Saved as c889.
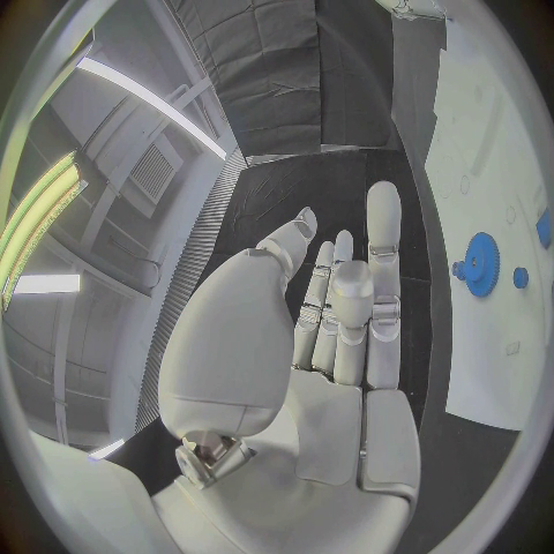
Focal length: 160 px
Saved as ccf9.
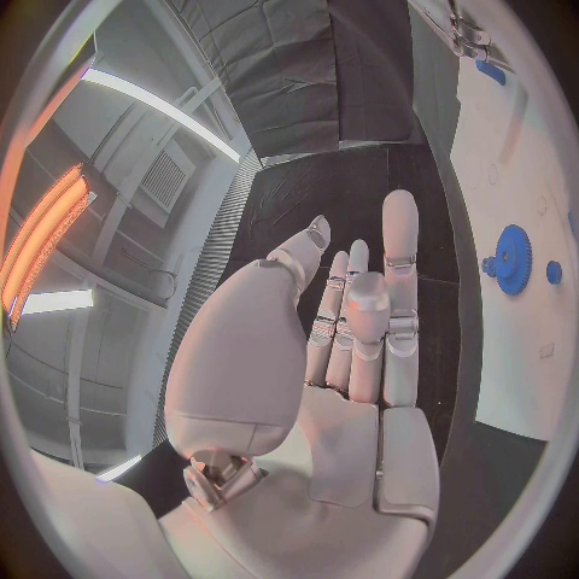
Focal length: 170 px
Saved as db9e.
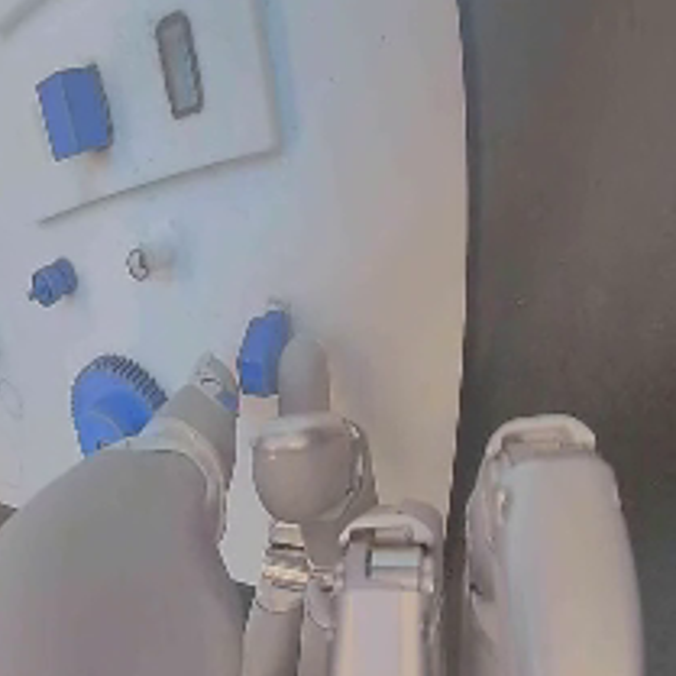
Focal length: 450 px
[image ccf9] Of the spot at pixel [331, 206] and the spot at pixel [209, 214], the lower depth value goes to the spot at pixel [331, 206].
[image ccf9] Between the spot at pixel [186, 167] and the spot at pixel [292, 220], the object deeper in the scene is the spot at pixel [186, 167].
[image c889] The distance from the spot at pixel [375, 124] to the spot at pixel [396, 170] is 0.39 metres.
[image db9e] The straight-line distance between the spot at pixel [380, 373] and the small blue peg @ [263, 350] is 0.04 metres.
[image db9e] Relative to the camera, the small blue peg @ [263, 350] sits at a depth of 0.13 metres.
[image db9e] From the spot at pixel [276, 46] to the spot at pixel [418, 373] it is 0.09 metres.
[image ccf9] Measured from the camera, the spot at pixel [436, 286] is 0.62 metres away.
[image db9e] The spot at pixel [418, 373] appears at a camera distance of 0.15 metres.
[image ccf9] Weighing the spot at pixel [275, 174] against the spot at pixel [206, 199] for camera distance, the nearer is the spot at pixel [275, 174].
